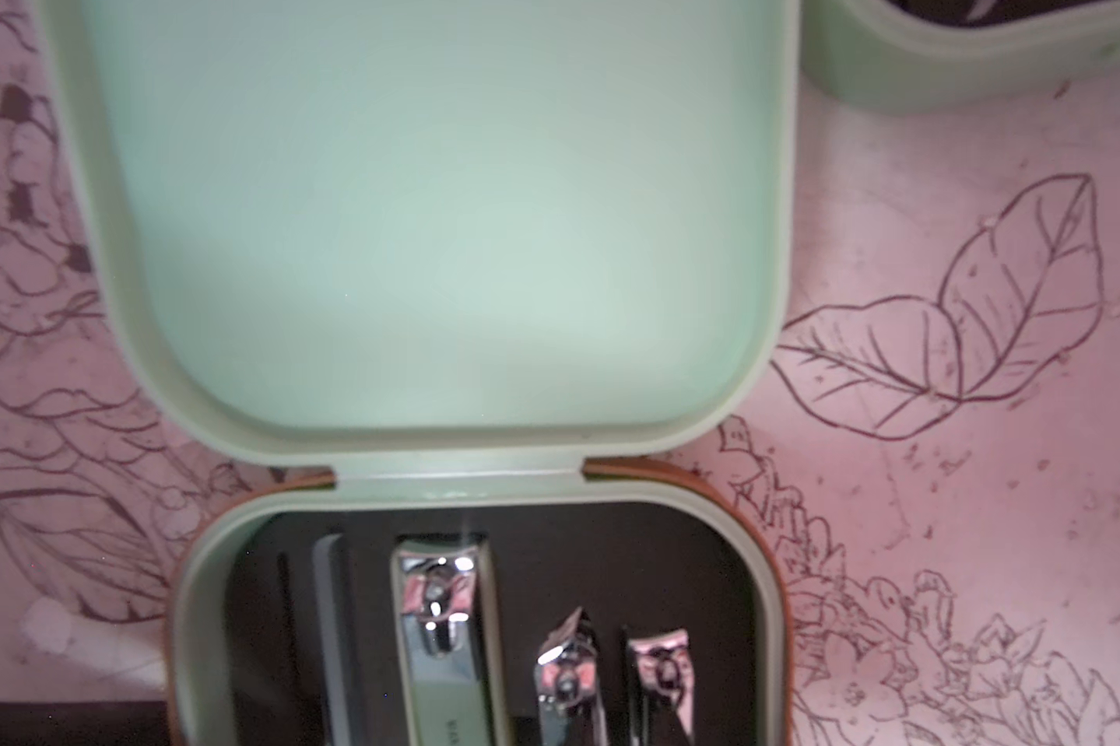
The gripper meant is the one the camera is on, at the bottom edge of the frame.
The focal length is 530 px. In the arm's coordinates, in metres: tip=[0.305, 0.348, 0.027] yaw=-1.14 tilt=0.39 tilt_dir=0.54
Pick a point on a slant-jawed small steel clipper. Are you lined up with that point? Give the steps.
Slant-jawed small steel clipper: at (569, 662)
Where the gripper would land: (623, 732)
Gap right in the image ≈ -0.010 m
Gap up in the image ≈ 0.014 m
Image right, in the arm's axes = (cos(yaw), sin(yaw)) = (cos(-1.14), sin(-1.14)) = (0.418, -0.909)
Image up, in the arm's axes = (-sin(yaw), cos(yaw)) = (0.909, 0.418)
Move = gap right × image right + gap up × image up = -0.010 × (0.418, -0.909) + 0.014 × (0.909, 0.418) = (0.009, 0.015) m
Target = tip + move = (0.305, 0.348) + (0.009, 0.015) = (0.314, 0.363) m
Length of the move = √(0.009² + 0.015²) = 0.017 m
Lined up (within 0.02 m)? 0.017 < 0.02, so yes
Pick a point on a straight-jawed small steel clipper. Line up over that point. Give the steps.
Straight-jawed small steel clipper: at (661, 662)
Where the gripper would land: (623, 732)
Gap right in the image ≈ 0.007 m
Gap up in the image ≈ 0.013 m
Image right, in the arm's axes = (cos(yaw), sin(yaw)) = (cos(-1.14), sin(-1.14)) = (0.418, -0.909)
Image up, in the arm's axes = (-sin(yaw), cos(yaw)) = (0.909, 0.418)
Move = gap right × image right + gap up × image up = 0.007 × (0.418, -0.909) + 0.013 × (0.909, 0.418) = (0.015, -0.001) m
Target = tip + move = (0.305, 0.348) + (0.015, -0.001) = (0.320, 0.347) m
Length of the move = √(0.015² + (-0.001)²) = 0.015 m
Lined up before moving (within 0.02 m)? 0.015 < 0.02, so yes
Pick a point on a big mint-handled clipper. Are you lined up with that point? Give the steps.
Big mint-handled clipper: at (450, 716)
Where the gripper would land: (623, 732)
Gap right in the image ≈ -0.032 m
Gap up in the image ≈ 0.004 m
Image right, in the arm's axes = (cos(yaw), sin(yaw)) = (cos(-1.14), sin(-1.14)) = (0.418, -0.909)
Image up, in the arm's axes = (-sin(yaw), cos(yaw)) = (0.909, 0.418)
Move = gap right × image right + gap up × image up = -0.032 × (0.418, -0.909) + 0.004 × (0.909, 0.418) = (-0.010, 0.031) m
Target = tip + move = (0.305, 0.348) + (-0.010, 0.031) = (0.295, 0.379) m
Length of the move = √((-0.010)² + 0.031²) = 0.033 m
Lined up (within 0.02 m)? 0.033 ≥ 0.02, so no
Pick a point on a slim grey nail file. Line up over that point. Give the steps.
Slim grey nail file: at (333, 637)
Where the gripper would land: (623, 732)
Gap right in the image ≈ -0.053 m
Gap up in the image ≈ 0.018 m
Image right, in the arm's axes = (cos(yaw), sin(yaw)) = (cos(-1.14), sin(-1.14)) = (0.418, -0.909)
Image up, in the arm's axes = (-sin(yaw), cos(yaw)) = (0.909, 0.418)
Move = gap right × image right + gap up × image up = -0.053 × (0.418, -0.909) + 0.018 × (0.909, 0.418) = (-0.006, 0.056) m
Target = tip + move = (0.305, 0.348) + (-0.006, 0.056) = (0.299, 0.404) m
Length of the move = √((-0.006)² + 0.056²) = 0.056 m
Lined up before moving (within 0.02 m)? 0.056 ≥ 0.02, so no
